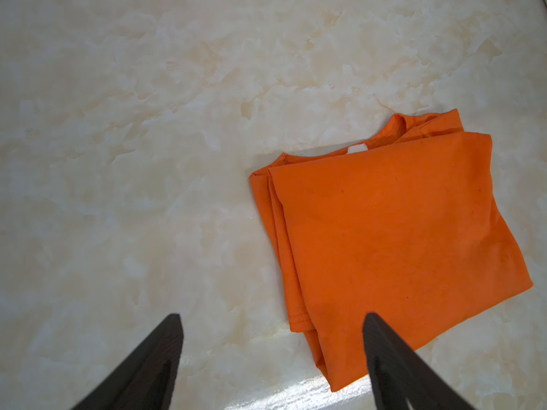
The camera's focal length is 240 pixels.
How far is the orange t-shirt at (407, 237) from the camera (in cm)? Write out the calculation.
True size ≈ 24.6 cm
Endpoints: (283, 281), (496, 206)
Apparent size = √((496 - 283)² + (281 - 206)²) = 226 px
Distance from the camera = focal length · true size / apparent size = 240 · 24.6 / 226 = 26.1 cm
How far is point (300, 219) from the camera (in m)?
0.228
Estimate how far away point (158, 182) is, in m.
0.238
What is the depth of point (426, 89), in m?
0.299
